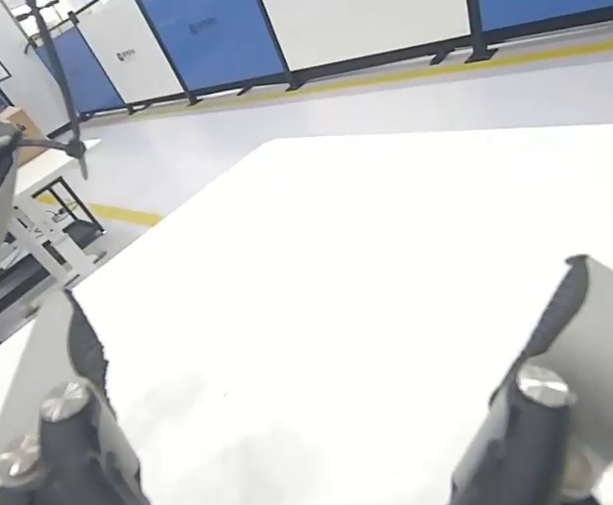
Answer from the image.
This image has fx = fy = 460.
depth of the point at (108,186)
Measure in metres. I'd estimate 2.635 metres.
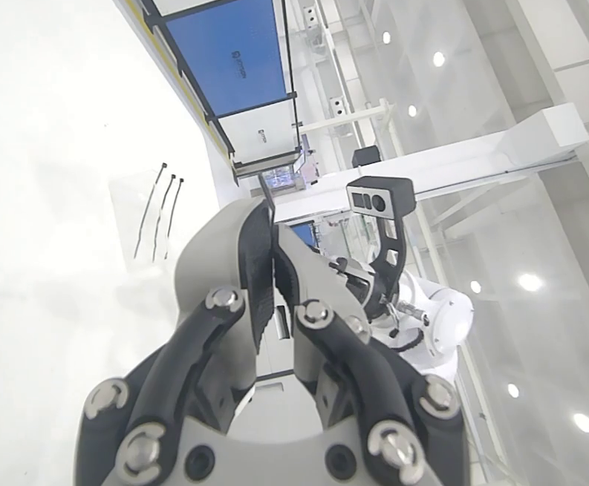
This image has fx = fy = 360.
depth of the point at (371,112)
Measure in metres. I'd estimate 4.627 metres.
